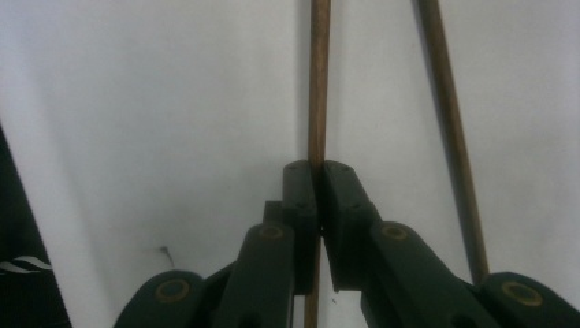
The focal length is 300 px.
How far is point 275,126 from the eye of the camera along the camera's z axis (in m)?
0.114

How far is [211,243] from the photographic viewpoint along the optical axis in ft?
0.393

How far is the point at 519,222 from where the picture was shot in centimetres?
12.4

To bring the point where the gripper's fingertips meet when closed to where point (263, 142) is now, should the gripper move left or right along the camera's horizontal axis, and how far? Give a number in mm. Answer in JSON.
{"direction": "left", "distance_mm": 19}

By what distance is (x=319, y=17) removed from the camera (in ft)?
0.336

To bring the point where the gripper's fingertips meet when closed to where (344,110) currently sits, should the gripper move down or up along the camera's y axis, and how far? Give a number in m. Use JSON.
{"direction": "up", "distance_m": 0.027}

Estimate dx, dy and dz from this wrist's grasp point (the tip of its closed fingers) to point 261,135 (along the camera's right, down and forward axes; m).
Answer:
(-0.019, -0.017, 0.002)

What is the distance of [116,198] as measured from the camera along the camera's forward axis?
0.115 metres

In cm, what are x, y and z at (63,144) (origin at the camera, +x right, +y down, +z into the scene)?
(-8.5, -0.8, 11.1)

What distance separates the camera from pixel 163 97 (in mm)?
110

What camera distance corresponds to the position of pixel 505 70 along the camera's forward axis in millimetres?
114

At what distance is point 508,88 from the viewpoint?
0.377 ft

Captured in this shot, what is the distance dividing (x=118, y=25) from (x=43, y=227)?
0.273 ft

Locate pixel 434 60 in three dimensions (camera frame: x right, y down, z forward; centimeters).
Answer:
(5.5, -3.9, 11.2)

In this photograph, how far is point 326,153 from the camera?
114 mm

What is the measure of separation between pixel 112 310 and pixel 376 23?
15.5cm

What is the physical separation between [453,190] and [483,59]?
0.171 feet

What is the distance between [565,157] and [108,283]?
19.3 centimetres

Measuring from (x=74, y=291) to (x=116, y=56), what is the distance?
0.314ft

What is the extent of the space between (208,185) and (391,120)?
0.075 m

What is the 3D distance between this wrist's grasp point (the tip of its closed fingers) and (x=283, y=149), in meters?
0.017

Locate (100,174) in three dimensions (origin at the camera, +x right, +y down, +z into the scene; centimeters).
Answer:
(-7.3, 0.4, 11.4)
